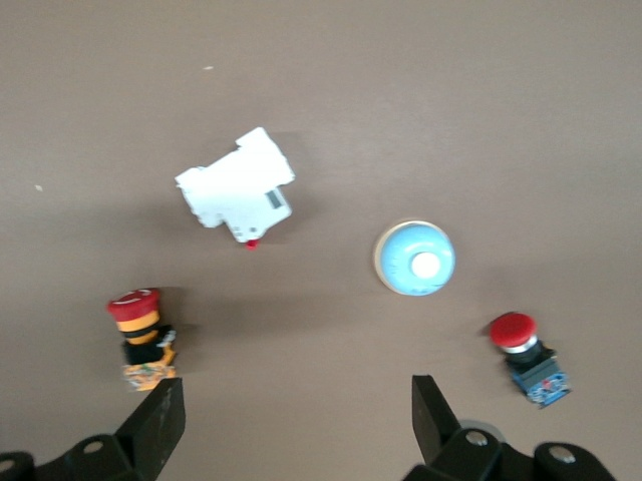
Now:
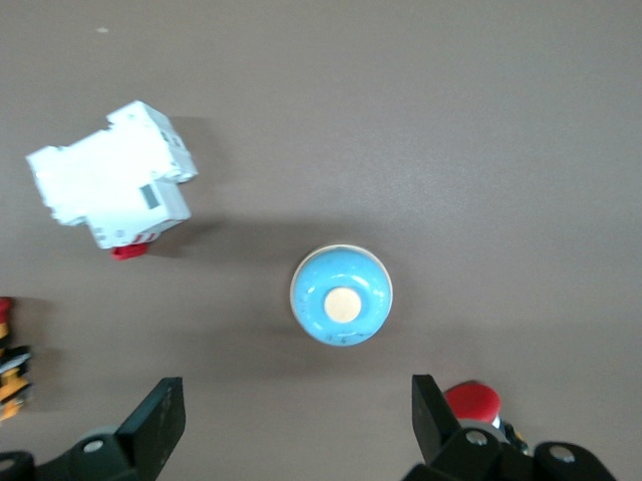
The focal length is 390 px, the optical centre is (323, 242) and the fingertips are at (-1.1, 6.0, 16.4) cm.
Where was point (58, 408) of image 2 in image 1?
[200, 369]
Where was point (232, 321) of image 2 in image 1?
[331, 287]
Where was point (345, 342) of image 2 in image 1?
[425, 292]
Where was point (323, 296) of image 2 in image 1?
[409, 261]
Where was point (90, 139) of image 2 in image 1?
[224, 160]
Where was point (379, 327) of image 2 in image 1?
[449, 278]
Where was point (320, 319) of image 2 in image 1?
[409, 277]
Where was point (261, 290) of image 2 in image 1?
[350, 260]
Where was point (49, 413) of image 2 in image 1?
[191, 374]
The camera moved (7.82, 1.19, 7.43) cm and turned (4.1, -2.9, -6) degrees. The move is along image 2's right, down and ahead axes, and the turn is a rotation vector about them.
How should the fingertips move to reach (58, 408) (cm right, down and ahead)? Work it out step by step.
Same point in image 1: (200, 369)
Lens distortion: small
With the camera's turn undone = (200, 369) rotated by (-4.1, 2.9, 6) degrees = (204, 386)
Parallax in x = 204 − 58 = 146 px
Pixels from centre = 204 − 323 = -119 px
Depth = (focal length × move right − pixels from centre × move ahead) ÷ parallax = (390 × 7.82 − (-119) × 7.43) ÷ 146 = (3049.8 − (-884.17)) ÷ 146 = 3933.97 ÷ 146 = 26.9 cm
Right of the camera ≈ -18.5 cm
Down from the camera ≈ 11.7 cm
Offset = (right, down, depth) − fingertips = (-18.5, 11.7, 26.9) − (-1.1, 6.0, 16.4) = (-17.4, 5.7, 10.5) cm
Is that point where the fingertips would close? no
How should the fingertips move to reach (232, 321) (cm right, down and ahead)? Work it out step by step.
Same point in image 1: (331, 287)
Lens distortion: small
With the camera's turn undone = (331, 287) rotated by (-4.1, 2.9, 6) degrees = (345, 317)
Parallax in x = 345 − 232 = 113 px
Pixels from centre = 345 − 323 = 22 px
Depth = (focal length × move right − pixels from centre × move ahead) ÷ parallax = (390 × 7.82 − 22 × 7.43) ÷ 113 = (3049.8 − 163.46) ÷ 113 = 2886.34 ÷ 113 = 25.5 cm
Right of the camera = (x − centre x) × depth ÷ focal length = (232 − 323) × 25.5 ÷ 390 = -6.0 cm
Down from the camera = (y − centre y) × depth ÷ focal length = (321 − 242) × 25.5 ÷ 390 = 5.2 cm
Offset = (right, down, depth) − fingertips = (-6.0, 5.2, 25.5) − (-1.1, 6.0, 16.4) = (-4.9, -0.8, 9.1) cm
Is that point where the fingertips would close? no
